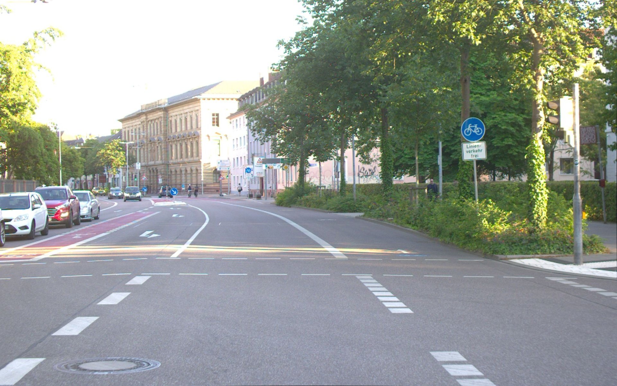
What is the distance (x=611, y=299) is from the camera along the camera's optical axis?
1467 centimetres

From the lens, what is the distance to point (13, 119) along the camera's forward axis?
73734 mm

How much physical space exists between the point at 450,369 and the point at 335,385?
1.16 metres

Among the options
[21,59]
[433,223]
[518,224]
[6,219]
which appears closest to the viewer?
[518,224]

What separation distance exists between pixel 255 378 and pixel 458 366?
1.76 metres

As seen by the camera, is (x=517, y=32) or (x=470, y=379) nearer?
(x=470, y=379)

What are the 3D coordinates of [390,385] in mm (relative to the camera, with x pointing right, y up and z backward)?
(639, -1478, -8354)

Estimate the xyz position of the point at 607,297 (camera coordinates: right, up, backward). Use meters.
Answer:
(4.07, -1.45, -14.85)

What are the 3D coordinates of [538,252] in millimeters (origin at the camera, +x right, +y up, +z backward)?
(4716, -1288, -22354)

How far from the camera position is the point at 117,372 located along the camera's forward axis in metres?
8.79

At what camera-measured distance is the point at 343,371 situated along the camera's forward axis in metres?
8.84

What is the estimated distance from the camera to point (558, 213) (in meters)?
26.6

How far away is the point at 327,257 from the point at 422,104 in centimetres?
1677

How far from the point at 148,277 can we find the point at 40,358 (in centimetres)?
836

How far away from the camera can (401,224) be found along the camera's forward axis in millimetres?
38336

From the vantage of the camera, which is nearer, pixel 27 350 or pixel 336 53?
pixel 27 350

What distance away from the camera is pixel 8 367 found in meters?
8.86

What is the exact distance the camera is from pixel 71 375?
861 centimetres

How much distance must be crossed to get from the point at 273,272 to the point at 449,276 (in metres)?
3.01

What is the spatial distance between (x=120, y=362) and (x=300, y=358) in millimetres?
1544

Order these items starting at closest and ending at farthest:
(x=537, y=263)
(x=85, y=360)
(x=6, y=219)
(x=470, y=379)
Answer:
(x=470, y=379) < (x=85, y=360) < (x=537, y=263) < (x=6, y=219)

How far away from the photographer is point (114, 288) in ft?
52.3

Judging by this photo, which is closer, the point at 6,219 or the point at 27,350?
the point at 27,350
